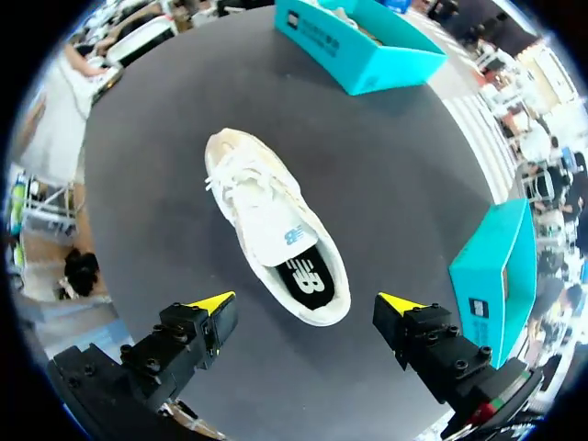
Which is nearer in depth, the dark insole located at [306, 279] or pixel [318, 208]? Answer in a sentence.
Out of the dark insole located at [306, 279] and pixel [318, 208], closest to the camera is the dark insole located at [306, 279].

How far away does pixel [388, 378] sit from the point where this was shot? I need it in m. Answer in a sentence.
The depth of pixel [388, 378] is 0.285 m.

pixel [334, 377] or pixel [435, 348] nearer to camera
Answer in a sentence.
Weighing pixel [334, 377] against pixel [435, 348] for camera distance, the nearer is pixel [435, 348].

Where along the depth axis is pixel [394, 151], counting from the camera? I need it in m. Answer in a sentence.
Measured from the camera, pixel [394, 151] is 0.328 m away.

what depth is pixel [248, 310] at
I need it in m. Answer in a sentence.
The distance from the camera to pixel [248, 310] is 0.265 m.

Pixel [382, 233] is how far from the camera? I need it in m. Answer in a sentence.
From the viewpoint of this photo, pixel [382, 233] is 0.307 m away.

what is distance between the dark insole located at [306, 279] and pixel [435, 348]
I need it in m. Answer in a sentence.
The direct distance between the dark insole located at [306, 279] and pixel [435, 348] works out to 0.197 m.

